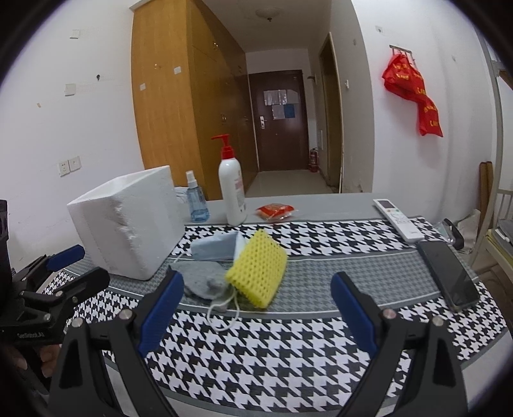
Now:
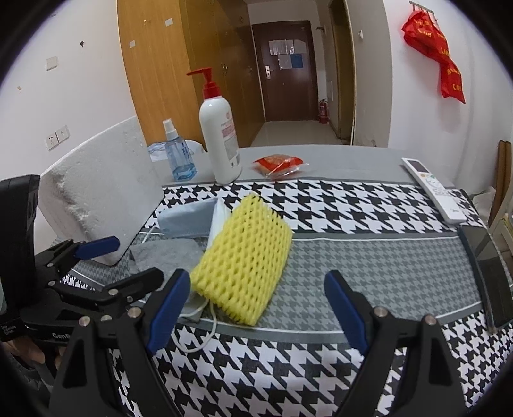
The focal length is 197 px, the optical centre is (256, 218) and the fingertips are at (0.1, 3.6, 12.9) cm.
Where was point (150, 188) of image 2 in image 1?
[176, 224]
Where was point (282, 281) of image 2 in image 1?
[282, 284]
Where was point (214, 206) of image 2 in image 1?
[236, 236]
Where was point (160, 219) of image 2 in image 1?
[192, 246]
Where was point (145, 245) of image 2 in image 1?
[180, 263]
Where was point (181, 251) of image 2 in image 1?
[208, 269]
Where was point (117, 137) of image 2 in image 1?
[157, 180]
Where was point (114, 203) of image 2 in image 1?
[152, 232]
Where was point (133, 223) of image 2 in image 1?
[164, 249]
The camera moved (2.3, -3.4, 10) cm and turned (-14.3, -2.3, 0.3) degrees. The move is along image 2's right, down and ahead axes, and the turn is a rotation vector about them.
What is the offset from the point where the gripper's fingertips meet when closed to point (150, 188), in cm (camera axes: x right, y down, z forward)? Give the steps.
Match in image 1: (176, 224)
Lens distortion: too large to triangulate
Estimated depth ≈ 29.4 cm
Right of the camera ≈ -17.8 cm
Down from the camera ≈ -5.0 cm
Offset = (right, down, depth) − fingertips = (-17.8, -5.0, 29.4) − (0.1, 3.6, 12.9) = (-17.9, -8.6, 16.5) cm
Would closing now pinch that exact spot? no
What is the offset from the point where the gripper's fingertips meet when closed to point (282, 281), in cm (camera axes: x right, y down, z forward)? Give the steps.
Match in image 1: (282, 284)
Lens distortion: small
Without the rotation = (282, 284) rotated by (14.3, 2.3, -0.3) degrees = (289, 233)
Disparity in y = 233 − 281 = -48 px
Pixels from centre = 233 − 218 = 15 px
Depth = (focal length × move down − pixels from centre × move ahead) / disparity = (197 × (-3.4) − 15 × 10) / (-48) = (-669.8 − 150) / (-48) = -819.8 / (-48) = 17.1 cm
Right of the camera ≈ 2.3 cm
Down from the camera ≈ 5.7 cm
Offset = (right, down, depth) − fingertips = (2.3, 5.7, 17.1) − (0.1, 3.6, 12.9) = (2.2, 2.1, 4.2) cm
Would closing now pinch that exact spot? no
